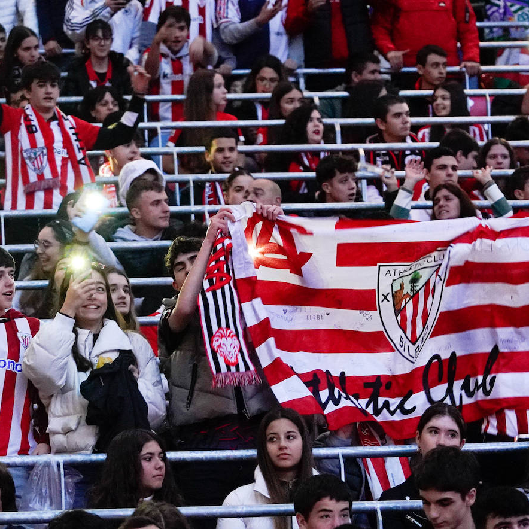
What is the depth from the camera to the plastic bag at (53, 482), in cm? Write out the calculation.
Edge pixels: (27, 480), (80, 480)
Actual span parallel to the image plane ≈ 23.0 cm
Span in the image = 80 - 27 = 53 px
Focal length ≈ 2780 px
Depth = focal length · actual span / span in the image = 2780 · 23.0 / 53 = 1206.4 cm
